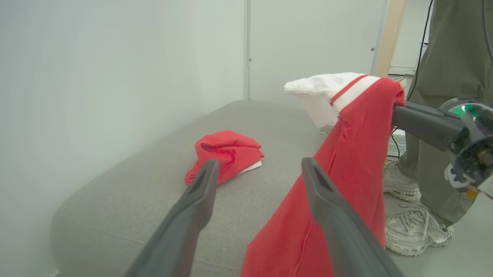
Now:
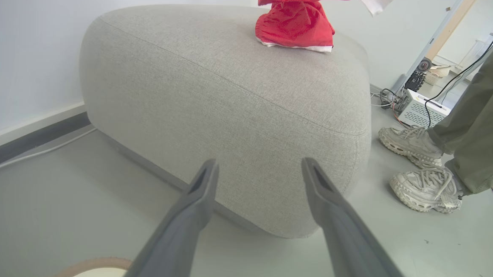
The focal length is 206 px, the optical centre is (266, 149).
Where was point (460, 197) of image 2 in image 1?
[444, 229]
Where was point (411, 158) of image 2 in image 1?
[393, 193]
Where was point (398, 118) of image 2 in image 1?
hidden
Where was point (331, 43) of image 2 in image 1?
[256, 159]
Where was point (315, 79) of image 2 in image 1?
[242, 213]
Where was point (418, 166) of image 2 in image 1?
[402, 200]
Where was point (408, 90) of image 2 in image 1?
hidden
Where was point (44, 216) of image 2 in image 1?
out of view
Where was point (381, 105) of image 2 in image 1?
hidden
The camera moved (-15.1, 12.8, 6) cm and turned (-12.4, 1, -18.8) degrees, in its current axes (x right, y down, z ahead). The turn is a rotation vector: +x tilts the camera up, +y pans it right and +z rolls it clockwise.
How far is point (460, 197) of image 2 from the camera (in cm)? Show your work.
Match in image 1: (444, 229)
Lens distortion: too large to triangulate
Depth by eye ≈ 62.0 cm
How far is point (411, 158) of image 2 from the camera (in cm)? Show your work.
Match in image 1: (393, 193)
Lens distortion: small
Without the rotation = (393, 193) rotated by (12.4, -1, 18.8) degrees = (370, 184)
Parallax in x = 370 − 411 = -41 px
Pixels from centre = 370 − 266 = 104 px
Depth = (focal length × move right − pixels from centre × move ahead) ÷ parallax = (206 × (-15.1) − 104 × 6) ÷ (-41) = (-3110.6 − 624) ÷ (-41) = -3734.6 ÷ (-41) = 91.1 cm
